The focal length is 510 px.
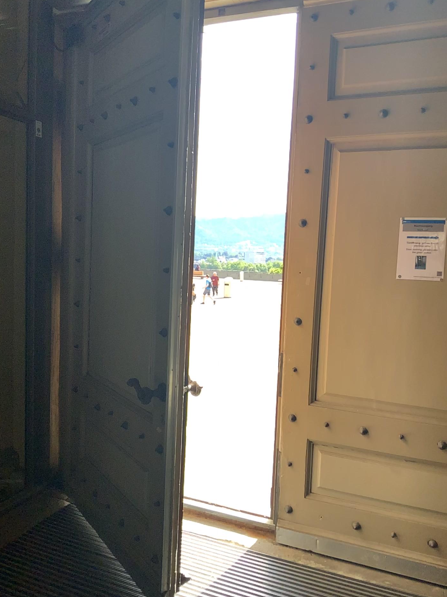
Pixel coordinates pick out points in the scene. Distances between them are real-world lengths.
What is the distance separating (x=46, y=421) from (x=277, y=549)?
5.25ft

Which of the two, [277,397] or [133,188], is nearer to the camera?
[133,188]

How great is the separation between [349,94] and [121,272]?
4.76ft

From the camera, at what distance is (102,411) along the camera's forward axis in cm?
286

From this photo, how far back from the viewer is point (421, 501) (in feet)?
8.32

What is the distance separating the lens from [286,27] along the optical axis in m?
2.61

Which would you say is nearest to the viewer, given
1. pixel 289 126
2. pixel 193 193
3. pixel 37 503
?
pixel 193 193

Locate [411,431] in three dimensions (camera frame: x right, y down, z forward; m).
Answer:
(0.92, 0.65, 2.53)

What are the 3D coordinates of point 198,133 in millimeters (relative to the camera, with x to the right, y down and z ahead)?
(-103, -675, 2088)

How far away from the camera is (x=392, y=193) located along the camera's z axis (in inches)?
98.3

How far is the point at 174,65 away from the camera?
217cm

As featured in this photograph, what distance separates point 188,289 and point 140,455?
2.79 ft

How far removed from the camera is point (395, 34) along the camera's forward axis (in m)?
2.44

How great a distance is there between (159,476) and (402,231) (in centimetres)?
161

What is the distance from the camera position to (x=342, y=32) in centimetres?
253

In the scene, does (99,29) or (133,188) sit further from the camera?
(99,29)

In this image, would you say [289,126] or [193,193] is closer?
[193,193]

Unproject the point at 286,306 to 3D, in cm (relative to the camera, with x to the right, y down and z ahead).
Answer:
(34, 4, 272)

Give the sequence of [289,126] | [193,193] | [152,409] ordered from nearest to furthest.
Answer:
1. [193,193]
2. [152,409]
3. [289,126]

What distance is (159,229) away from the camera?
2.26 m

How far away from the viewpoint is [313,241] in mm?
2667

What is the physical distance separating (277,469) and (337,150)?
5.63 ft

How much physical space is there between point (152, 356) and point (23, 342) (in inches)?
53.6
